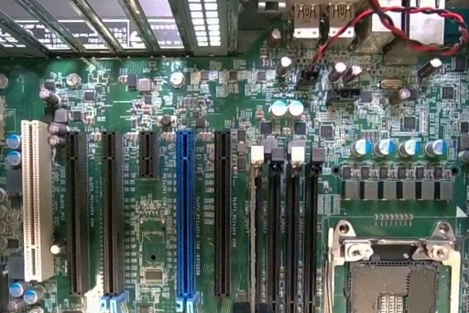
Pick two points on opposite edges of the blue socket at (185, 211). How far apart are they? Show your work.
Real size ≈ 9.0 cm
Endpoints: (185, 130), (186, 300)
Size in the image = √((186 - 185)² + (300 - 130)²) = 170 px
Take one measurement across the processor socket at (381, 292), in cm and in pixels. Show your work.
Real size ≈ 7.8 cm
Endpoints: (322, 291), (460, 295)
Size in the image = √((460 - 322)² + (295 - 291)²) = 138 px
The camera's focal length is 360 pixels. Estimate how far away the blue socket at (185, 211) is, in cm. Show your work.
Distance from the camera = focal length × real size / size in the image = 360 × 9.0 / 170 = 19.1 cm
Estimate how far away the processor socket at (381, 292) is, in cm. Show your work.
Distance from the camera = focal length × real size / size in the image = 360 × 7.8 / 138 = 20.3 cm
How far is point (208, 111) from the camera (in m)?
0.198
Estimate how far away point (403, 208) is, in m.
0.199
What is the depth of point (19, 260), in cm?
19.8
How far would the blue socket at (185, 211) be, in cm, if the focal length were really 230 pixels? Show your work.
Distance from the camera = focal length × real size / size in the image = 230 × 9.0 / 170 = 12.2 cm
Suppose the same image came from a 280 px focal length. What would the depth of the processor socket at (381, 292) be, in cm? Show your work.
Distance from the camera = focal length × real size / size in the image = 280 × 7.8 / 138 = 15.8 cm
